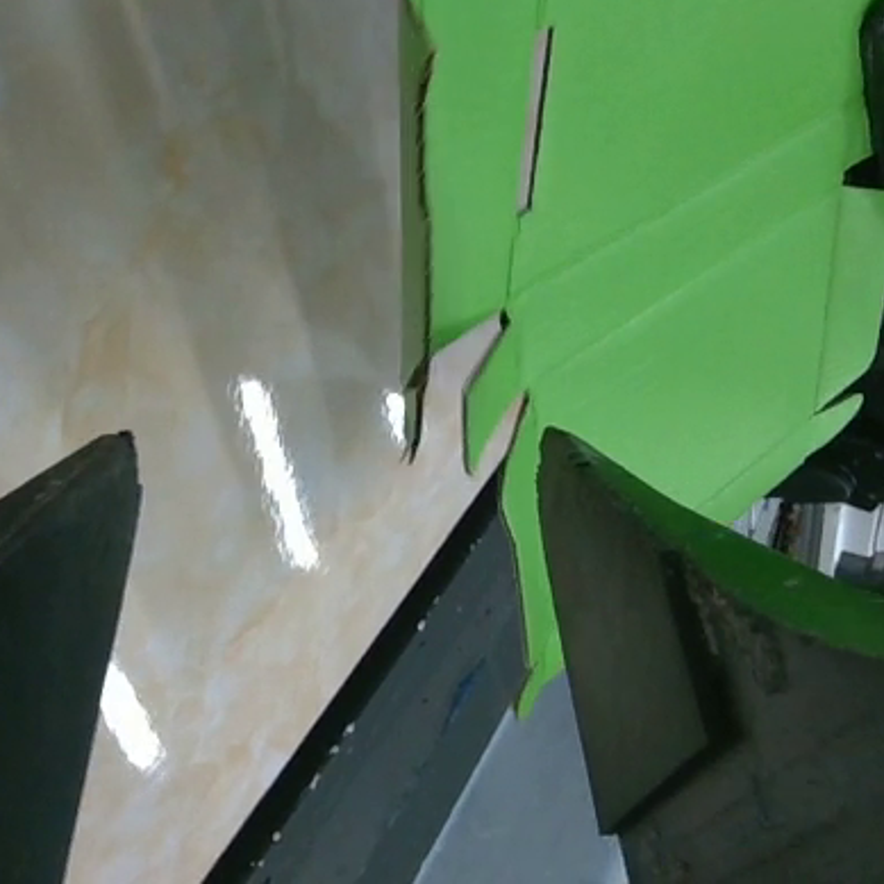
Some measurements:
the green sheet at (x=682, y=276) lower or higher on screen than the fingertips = higher
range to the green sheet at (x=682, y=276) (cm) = 19.8
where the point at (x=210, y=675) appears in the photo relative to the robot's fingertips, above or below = below
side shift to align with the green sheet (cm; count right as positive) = 7.8
